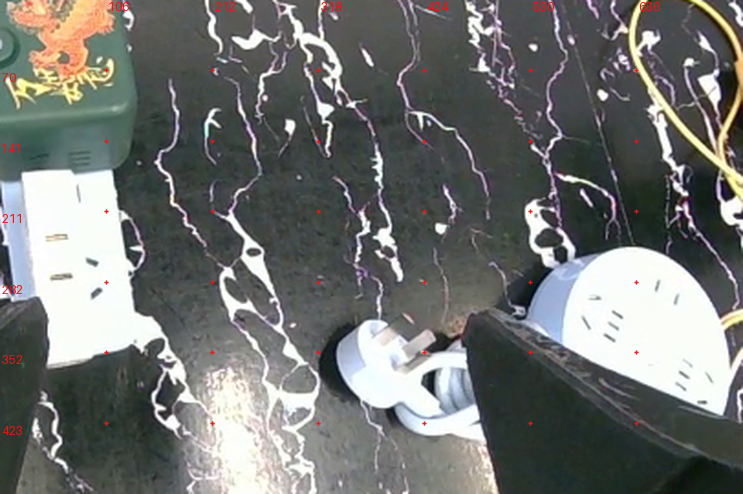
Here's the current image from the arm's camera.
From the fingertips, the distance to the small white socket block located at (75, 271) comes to 9.6 centimeters.
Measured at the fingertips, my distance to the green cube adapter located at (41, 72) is 13.3 centimeters.
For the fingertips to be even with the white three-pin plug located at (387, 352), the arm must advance 7.9 centimeters.
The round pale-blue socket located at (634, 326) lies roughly 25.6 centimeters from the fingertips.
